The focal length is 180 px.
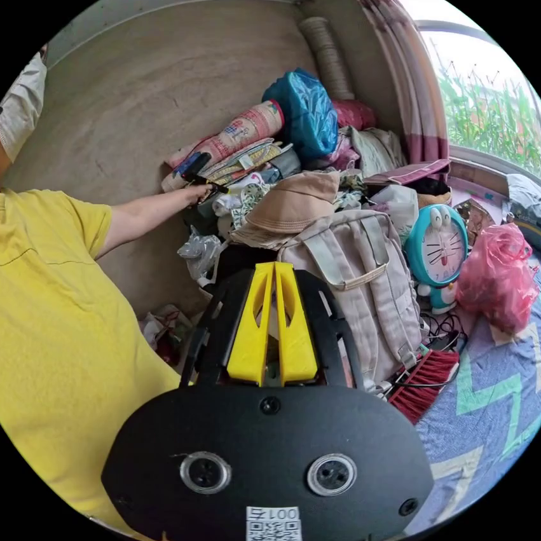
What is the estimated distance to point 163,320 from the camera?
125.4 cm

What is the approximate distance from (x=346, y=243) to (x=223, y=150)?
2.579ft

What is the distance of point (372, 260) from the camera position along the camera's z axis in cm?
29.9

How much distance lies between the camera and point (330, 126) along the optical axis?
732mm

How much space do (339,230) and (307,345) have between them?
0.28 meters

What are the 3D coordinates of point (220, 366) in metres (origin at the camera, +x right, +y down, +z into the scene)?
(-0.019, 0.036, 0.061)

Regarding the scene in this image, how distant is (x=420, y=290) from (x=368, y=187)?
36.4cm

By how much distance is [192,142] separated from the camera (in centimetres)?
108.2

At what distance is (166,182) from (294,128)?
741 millimetres

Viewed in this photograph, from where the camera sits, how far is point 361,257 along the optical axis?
30.9 cm

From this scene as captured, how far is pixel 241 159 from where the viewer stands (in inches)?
29.94

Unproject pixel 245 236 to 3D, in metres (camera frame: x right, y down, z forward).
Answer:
(-0.060, -0.080, 0.413)

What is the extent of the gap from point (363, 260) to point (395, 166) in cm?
138.7

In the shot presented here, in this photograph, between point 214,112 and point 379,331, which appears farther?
point 214,112

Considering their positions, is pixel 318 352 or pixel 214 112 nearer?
pixel 318 352

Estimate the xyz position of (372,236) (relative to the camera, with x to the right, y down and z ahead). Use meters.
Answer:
(0.193, -0.063, 0.304)

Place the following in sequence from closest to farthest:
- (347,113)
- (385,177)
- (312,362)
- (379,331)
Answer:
(312,362), (379,331), (385,177), (347,113)

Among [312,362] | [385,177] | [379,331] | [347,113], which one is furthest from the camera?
[347,113]

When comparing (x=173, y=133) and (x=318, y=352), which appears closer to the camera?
(x=318, y=352)

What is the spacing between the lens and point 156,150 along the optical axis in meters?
1.00

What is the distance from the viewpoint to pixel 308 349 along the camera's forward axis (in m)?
0.07

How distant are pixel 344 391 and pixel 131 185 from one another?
1.67 meters

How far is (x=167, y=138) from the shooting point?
0.99m
